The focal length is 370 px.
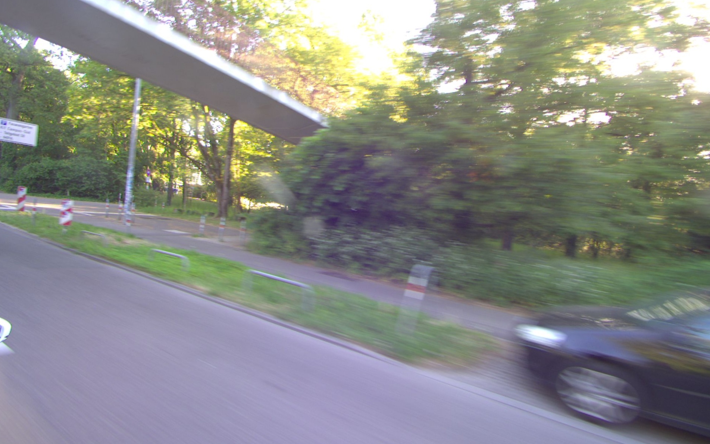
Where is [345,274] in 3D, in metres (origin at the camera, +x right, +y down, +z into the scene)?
(-0.26, 1.43, 10.27)

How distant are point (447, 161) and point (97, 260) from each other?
8.33m

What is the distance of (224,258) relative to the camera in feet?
35.0

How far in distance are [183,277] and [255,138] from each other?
18.5 metres

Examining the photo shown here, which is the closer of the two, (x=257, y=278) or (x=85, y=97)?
(x=257, y=278)

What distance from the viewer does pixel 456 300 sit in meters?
8.54

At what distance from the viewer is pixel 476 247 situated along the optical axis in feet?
32.7

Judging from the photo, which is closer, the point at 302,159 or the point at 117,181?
the point at 302,159

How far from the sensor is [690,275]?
7.85 meters

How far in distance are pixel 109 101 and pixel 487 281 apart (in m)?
22.6

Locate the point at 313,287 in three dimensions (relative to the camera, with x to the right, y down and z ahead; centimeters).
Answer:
(-89, 135, 785)

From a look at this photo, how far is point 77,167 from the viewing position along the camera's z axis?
109 feet

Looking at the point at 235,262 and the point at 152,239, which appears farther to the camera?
the point at 152,239

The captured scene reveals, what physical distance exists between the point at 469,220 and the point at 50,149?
137 feet

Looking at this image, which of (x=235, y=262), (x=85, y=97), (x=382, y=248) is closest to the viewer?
(x=235, y=262)

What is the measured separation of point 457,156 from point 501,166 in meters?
0.96

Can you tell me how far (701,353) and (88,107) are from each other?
99.5ft

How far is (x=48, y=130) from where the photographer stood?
34772 mm

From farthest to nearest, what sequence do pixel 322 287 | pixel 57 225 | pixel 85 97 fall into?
pixel 85 97
pixel 57 225
pixel 322 287

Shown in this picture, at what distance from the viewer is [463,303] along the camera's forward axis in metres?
8.42

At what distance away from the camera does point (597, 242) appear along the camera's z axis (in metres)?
33.5

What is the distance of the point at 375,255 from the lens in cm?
1038

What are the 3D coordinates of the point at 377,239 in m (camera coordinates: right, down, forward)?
(0.60, 0.45, 9.91)
